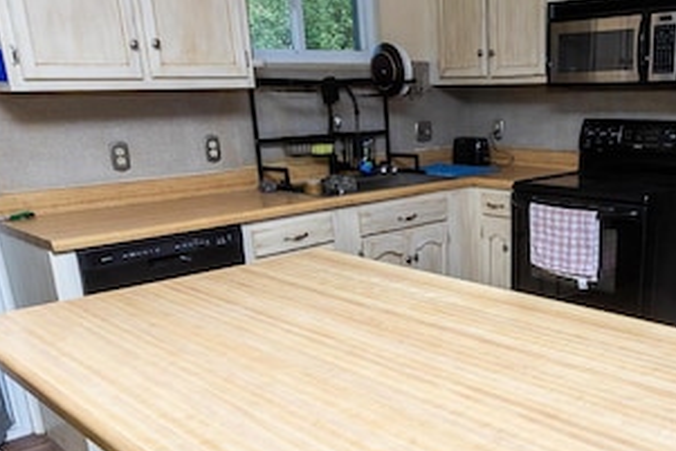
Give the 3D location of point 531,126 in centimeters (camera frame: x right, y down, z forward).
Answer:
(114, -58, 410)

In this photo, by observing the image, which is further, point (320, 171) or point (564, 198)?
point (320, 171)

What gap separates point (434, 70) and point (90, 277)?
7.90 ft

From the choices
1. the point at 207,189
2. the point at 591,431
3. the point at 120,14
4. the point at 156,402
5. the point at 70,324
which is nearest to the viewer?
the point at 591,431

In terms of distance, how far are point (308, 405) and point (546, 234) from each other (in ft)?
7.51

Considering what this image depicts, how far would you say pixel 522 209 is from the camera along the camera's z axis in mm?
3335

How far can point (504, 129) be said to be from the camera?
14.0 feet

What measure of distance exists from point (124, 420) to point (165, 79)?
2.21 m

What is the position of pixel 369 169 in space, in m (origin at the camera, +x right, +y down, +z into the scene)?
(0.19, -0.29, 3.84)

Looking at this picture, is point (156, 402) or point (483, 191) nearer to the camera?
point (156, 402)

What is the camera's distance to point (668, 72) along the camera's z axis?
303 cm

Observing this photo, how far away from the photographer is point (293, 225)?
3.11m

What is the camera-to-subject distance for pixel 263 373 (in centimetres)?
127

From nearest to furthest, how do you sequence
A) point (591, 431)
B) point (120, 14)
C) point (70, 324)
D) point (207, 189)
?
1. point (591, 431)
2. point (70, 324)
3. point (120, 14)
4. point (207, 189)

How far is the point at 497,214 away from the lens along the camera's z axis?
142 inches

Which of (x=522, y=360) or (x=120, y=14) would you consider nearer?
(x=522, y=360)

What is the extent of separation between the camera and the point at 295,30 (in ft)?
12.8

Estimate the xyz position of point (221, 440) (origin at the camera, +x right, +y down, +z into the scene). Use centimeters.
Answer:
(-16, 31, 103)

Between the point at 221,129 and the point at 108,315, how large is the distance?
6.63ft

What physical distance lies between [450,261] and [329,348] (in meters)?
2.43

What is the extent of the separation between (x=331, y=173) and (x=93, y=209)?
1158 mm

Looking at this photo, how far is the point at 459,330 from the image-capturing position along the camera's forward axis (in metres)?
1.40

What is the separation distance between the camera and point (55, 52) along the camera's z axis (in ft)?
9.50
